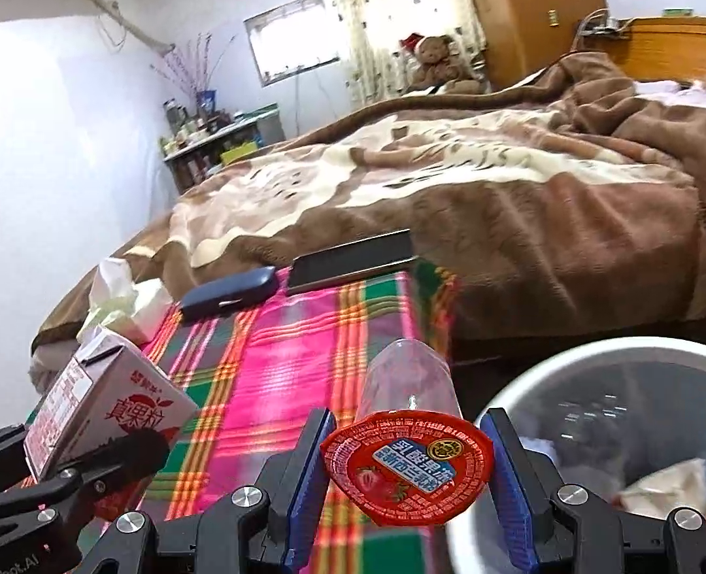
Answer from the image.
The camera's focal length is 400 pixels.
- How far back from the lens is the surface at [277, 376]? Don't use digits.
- fourteen inches
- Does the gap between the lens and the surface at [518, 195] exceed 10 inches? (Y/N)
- Y
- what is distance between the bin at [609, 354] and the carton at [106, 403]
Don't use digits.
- twelve inches
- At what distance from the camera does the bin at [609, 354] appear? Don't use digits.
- nine inches
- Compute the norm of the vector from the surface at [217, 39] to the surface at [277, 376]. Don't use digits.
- one hundred ten inches
